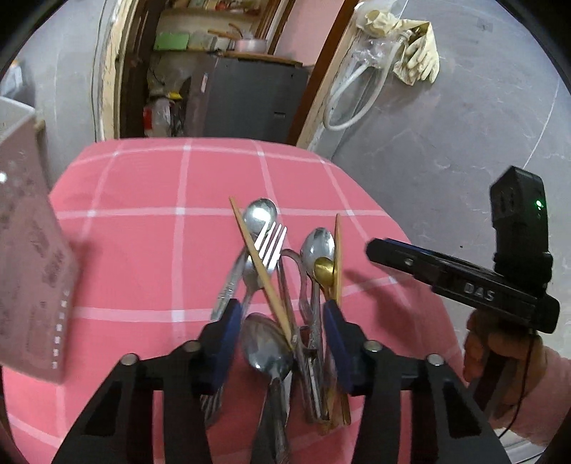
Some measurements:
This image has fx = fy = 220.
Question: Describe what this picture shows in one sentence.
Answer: A pile of spoons, forks and other slim utensils lies on a pink tablecloth with pale lines, with a pale perforated container at the left and black gripper parts in the foreground.

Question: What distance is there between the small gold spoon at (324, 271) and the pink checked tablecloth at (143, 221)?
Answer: 0.175 metres.

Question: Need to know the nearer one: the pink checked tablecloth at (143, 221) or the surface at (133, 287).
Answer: The surface at (133, 287).

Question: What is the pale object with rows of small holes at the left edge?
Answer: It is a pale perforated container.

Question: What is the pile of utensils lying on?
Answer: A pink tablecloth

